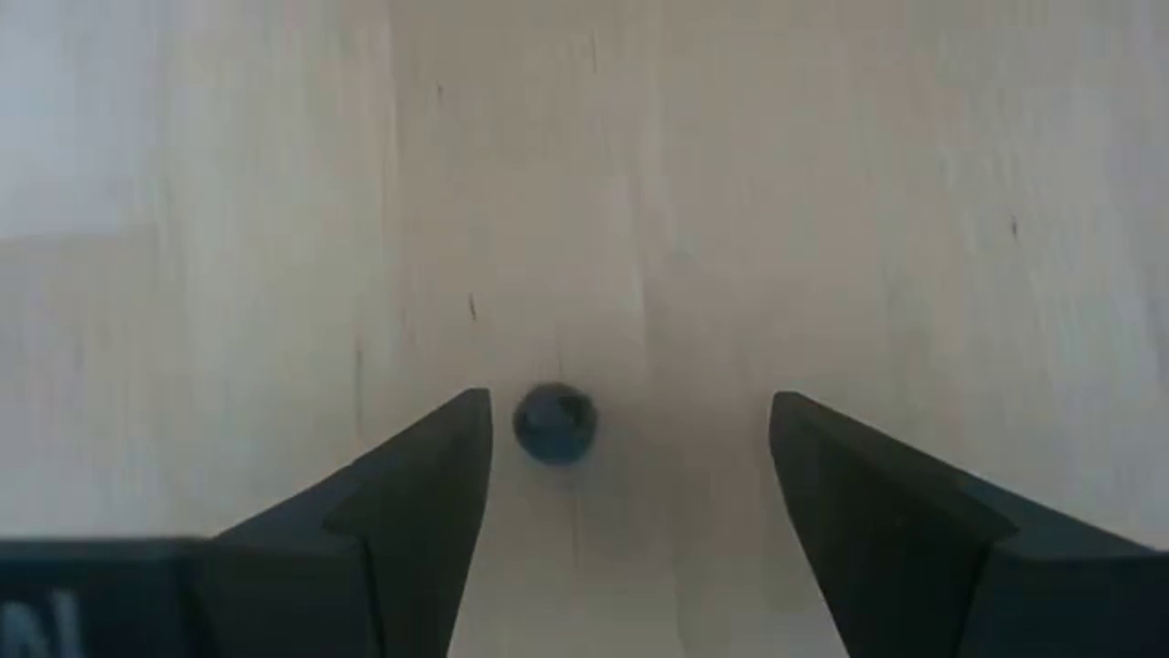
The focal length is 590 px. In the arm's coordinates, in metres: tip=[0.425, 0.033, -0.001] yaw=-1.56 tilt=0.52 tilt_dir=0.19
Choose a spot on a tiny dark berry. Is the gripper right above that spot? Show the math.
Tiny dark berry: at (554, 424)
Going straight down, the gripper lands at: (641, 427)
Gap right in the picture ≈ -0.016 m
Gap up in the picture ≈ 0.000 m
Picture right, in the arm's axes = (cos(yaw), sin(yaw)) = (cos(-1.56), sin(-1.56)) = (0.011, -1.000)
Picture up, in the arm's axes = (-sin(yaw), cos(yaw)) = (1.000, 0.011)
Move = gap right × picture right + gap up × picture up = -0.016 × (0.011, -1.000) + 0.000 × (1.000, 0.011) = (0.000, 0.016) m
Target = tip + move = (0.425, 0.033) + (0.000, 0.016) = (0.425, 0.049) m
Length of the move = √(0.000² + 0.016²) = 0.016 m
Lined up (within 0.02 m)? 0.016 < 0.02, so yes
